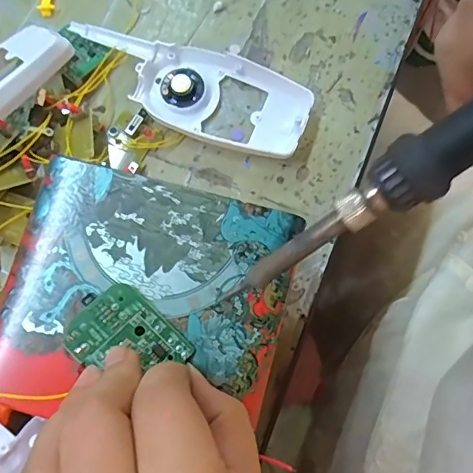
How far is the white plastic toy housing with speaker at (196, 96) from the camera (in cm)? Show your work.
Opposite edges: (69, 27), (313, 103)
Actual size ≈ 16.7 cm
Size in pixels = √((313 − 69)² + (103 − 27)²) = 256 px
Focal length ≈ 460 px
Depth = focal length × actual size ÷ size in pixels = 460 × 16.7 ÷ 256 = 30.0 cm
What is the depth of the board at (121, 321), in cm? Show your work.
Opposite edges: (63, 343), (192, 344)
Actual size ≈ 5.0 cm
Size in pixels = √((192 − 63)² + (344 − 343)²) = 129 px
Depth = focal length × actual size ÷ size in pixels = 460 × 5.0 ÷ 129 = 17.8 cm
